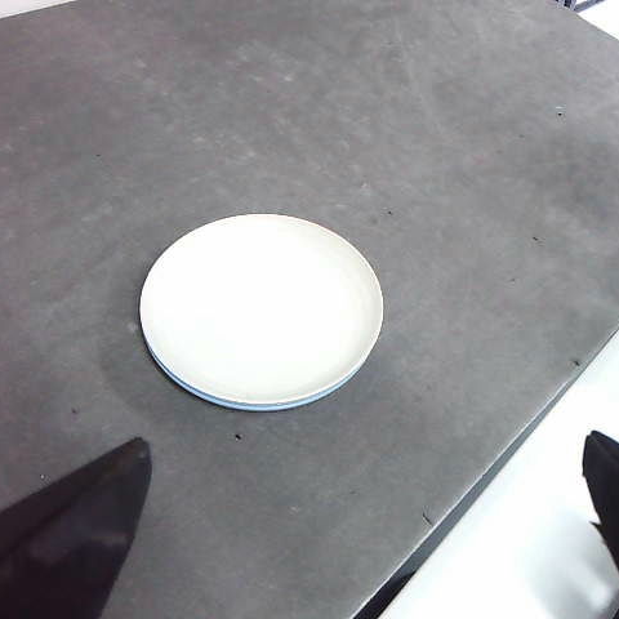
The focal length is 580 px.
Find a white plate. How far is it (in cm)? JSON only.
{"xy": [261, 306], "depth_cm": 51.8}
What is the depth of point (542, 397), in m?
0.53
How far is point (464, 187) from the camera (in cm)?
68.1
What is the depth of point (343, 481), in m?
0.45
